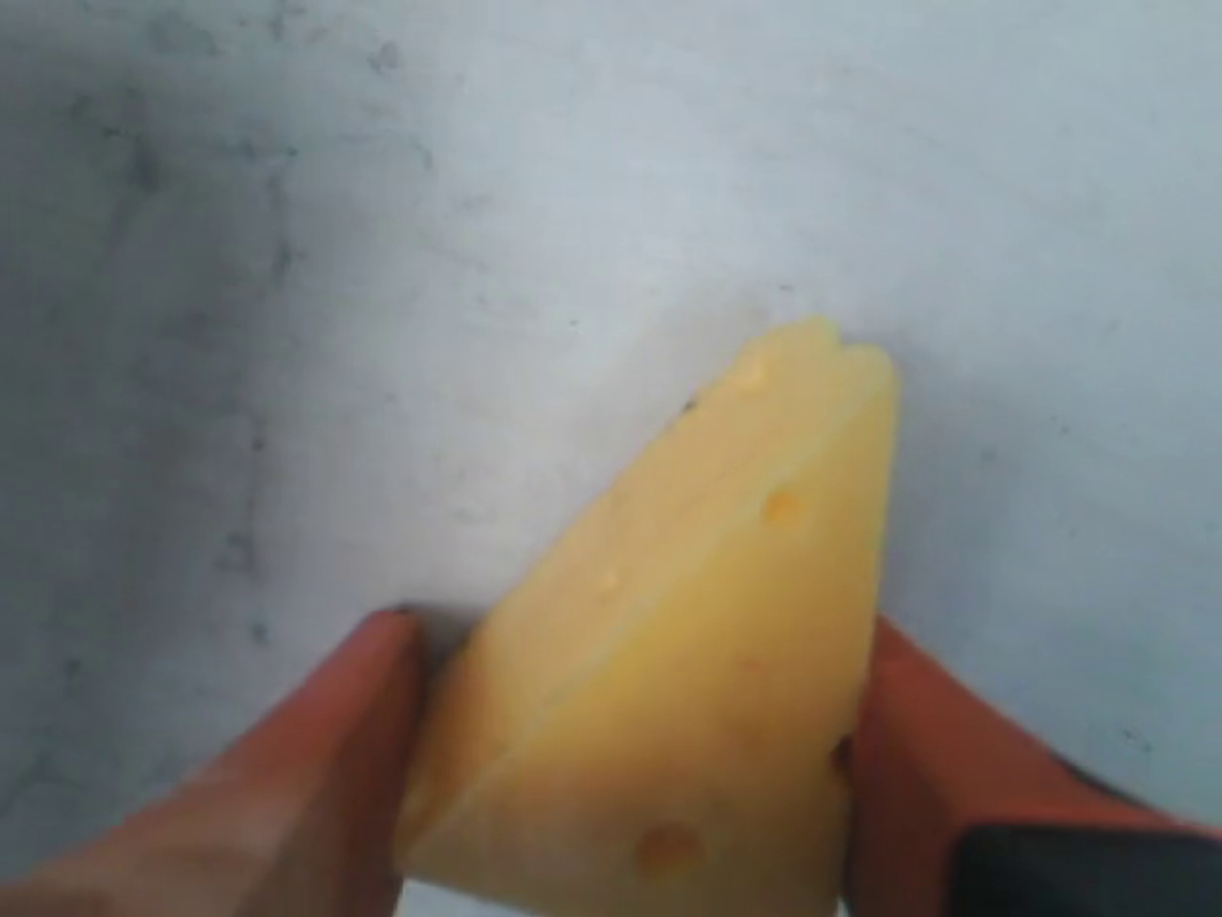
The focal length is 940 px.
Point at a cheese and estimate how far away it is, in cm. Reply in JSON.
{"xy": [638, 725], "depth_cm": 9.2}
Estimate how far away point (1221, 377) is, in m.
0.13
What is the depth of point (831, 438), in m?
0.09
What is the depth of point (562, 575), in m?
0.11
